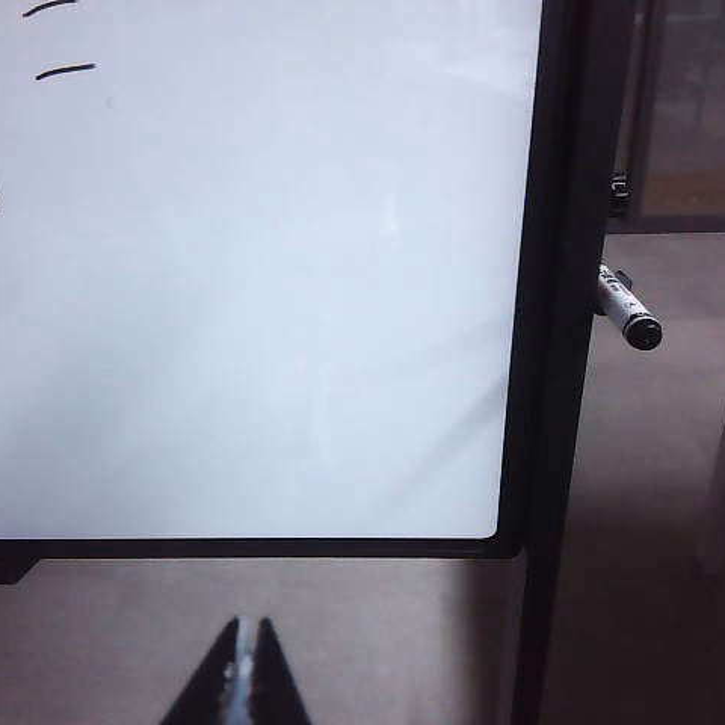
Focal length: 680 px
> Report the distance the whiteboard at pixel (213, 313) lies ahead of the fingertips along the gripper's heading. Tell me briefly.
Something like 11.0 inches.
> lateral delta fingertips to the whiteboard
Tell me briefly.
Probably 2.1 inches to the left.
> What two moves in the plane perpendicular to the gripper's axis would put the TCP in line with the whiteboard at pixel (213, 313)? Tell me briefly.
Move 2.1 inches to the left and 3.9 inches down.
